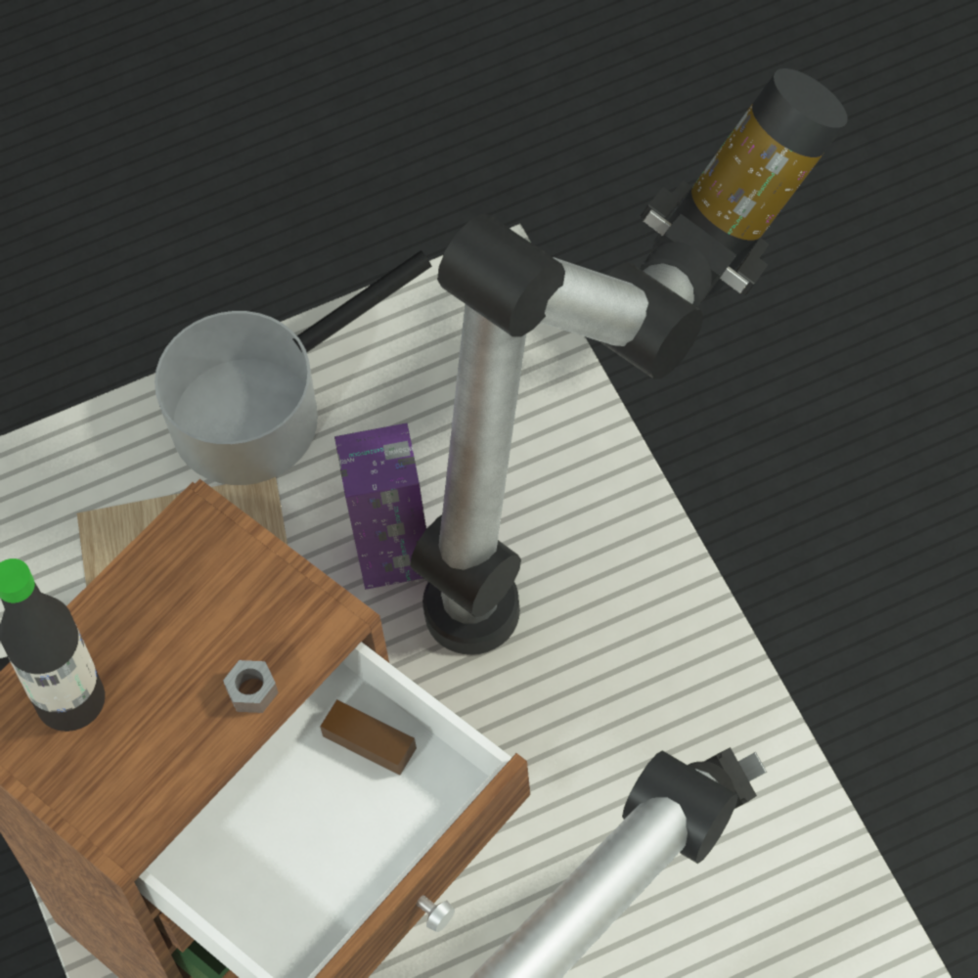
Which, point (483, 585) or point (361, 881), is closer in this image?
point (361, 881)

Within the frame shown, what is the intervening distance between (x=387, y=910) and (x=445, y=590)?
0.575m

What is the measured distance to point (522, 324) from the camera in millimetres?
2241

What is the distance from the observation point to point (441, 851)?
2076mm

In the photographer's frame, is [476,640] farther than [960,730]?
No

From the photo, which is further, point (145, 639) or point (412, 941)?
point (412, 941)

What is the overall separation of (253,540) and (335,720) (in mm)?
173

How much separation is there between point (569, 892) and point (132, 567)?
1.577ft

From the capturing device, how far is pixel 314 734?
7.265 ft

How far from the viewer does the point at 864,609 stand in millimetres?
3615

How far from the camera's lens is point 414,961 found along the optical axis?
251.2cm

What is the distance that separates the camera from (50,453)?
9.251ft

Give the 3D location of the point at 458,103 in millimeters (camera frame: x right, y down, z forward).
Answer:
(-50, -626, 4093)

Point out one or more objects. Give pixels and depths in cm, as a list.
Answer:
- box (382, 502): 255.7 cm
- pot (252, 385): 284.2 cm

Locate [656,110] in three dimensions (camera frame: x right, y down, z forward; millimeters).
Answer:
(270, -611, 4065)

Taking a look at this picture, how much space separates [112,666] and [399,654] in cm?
56.7

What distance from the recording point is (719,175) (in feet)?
8.416

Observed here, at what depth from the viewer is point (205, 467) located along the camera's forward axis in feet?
9.073
